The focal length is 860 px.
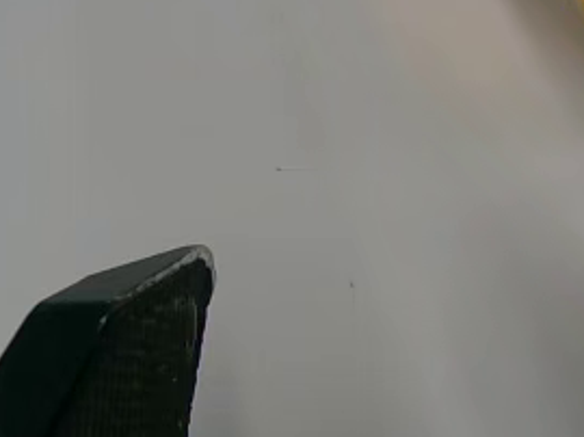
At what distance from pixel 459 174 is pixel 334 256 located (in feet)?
0.103

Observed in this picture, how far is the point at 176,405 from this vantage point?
0.091 meters

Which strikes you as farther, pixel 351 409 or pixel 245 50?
pixel 245 50

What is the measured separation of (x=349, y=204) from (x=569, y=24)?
69 mm

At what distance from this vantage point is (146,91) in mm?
205

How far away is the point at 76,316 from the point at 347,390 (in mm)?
82

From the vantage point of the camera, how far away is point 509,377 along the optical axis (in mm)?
146

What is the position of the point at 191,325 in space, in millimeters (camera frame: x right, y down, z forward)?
(-11, 12, 98)

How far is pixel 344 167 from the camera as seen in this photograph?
18.1 centimetres

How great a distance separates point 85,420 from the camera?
0.069 metres

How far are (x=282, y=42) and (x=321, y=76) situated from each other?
1.6cm

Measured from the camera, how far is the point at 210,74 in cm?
20.4

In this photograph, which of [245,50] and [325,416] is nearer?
[325,416]

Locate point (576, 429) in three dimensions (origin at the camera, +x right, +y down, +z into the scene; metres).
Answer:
(0.047, 0.035, 0.138)

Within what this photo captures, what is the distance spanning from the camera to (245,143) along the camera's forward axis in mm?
190

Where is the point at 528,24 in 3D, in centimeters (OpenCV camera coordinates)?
(5.5, -4.5, 19.3)

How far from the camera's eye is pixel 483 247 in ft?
0.532

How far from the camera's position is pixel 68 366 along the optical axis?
0.071m

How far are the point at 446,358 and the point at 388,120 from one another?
5.8cm
